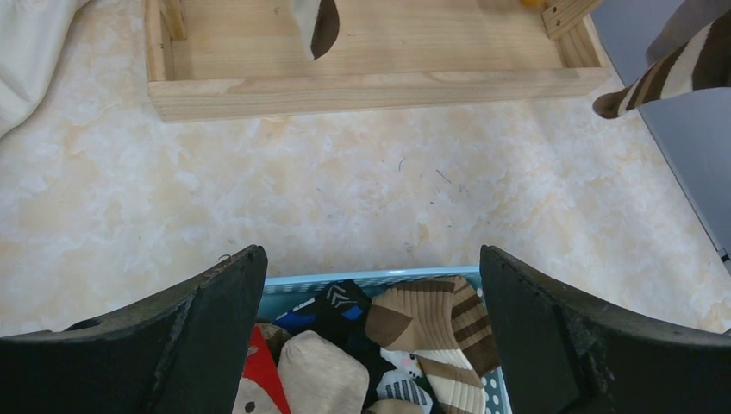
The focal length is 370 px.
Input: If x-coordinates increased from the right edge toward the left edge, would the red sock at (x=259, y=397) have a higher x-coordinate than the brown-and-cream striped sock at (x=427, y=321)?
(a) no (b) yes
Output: b
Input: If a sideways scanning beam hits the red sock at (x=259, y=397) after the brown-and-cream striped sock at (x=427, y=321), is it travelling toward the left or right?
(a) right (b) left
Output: b
